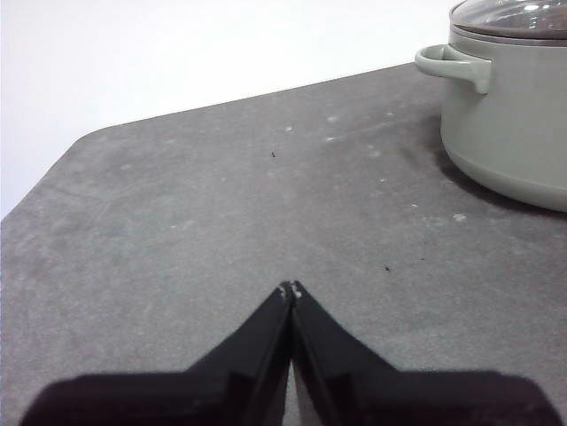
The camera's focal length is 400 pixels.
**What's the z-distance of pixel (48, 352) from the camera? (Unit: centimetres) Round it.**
Pixel (48, 352) sits about 30 cm away.

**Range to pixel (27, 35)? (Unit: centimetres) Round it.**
The camera is 66 cm from pixel (27, 35).

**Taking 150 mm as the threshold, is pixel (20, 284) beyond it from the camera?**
Yes

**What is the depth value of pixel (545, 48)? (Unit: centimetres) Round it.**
It's roughly 26 cm from the lens.

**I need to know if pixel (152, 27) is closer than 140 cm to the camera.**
Yes

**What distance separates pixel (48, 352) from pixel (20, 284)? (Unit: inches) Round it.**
That's roughly 4 in.

